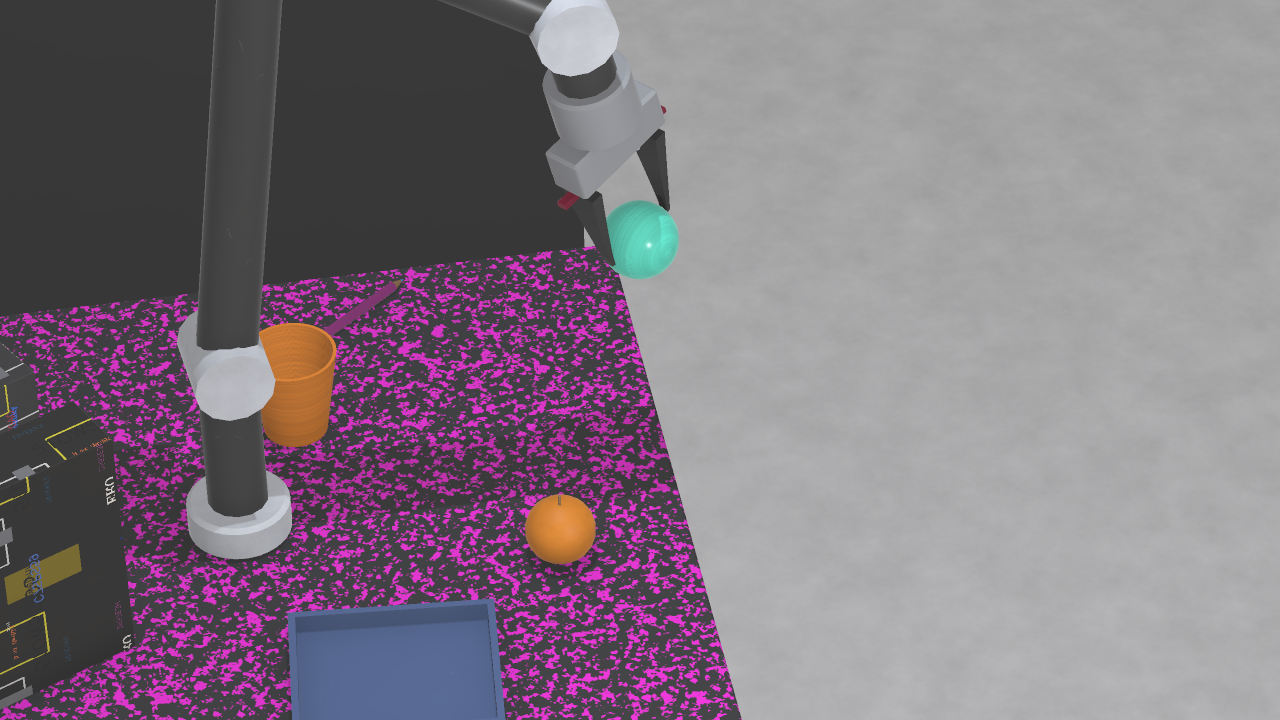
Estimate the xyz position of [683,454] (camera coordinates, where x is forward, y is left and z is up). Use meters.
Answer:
(5.224, -0.048, -0.104)

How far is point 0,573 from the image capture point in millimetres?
3811

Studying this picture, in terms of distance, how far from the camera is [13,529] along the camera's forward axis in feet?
12.45

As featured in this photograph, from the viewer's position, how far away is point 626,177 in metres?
5.61

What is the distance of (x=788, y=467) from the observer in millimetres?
5205

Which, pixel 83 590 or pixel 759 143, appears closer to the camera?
pixel 83 590

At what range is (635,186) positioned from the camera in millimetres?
5599

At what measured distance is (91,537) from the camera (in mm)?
3852

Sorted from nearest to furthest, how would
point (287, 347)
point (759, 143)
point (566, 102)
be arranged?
point (566, 102), point (287, 347), point (759, 143)

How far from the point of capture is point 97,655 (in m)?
3.93

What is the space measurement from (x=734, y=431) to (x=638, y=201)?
129.1cm

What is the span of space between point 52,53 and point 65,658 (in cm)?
72.9

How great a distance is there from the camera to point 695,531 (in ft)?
16.82

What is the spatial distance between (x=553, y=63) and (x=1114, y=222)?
186.9 centimetres

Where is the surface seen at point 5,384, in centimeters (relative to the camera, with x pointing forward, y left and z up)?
(390.5, 52.2, -2.0)

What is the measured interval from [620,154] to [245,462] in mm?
416

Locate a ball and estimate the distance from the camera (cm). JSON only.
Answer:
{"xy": [642, 239], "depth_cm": 396.0}

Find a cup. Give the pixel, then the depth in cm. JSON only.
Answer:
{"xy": [298, 383], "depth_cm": 408.6}

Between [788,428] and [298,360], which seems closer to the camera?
[298,360]
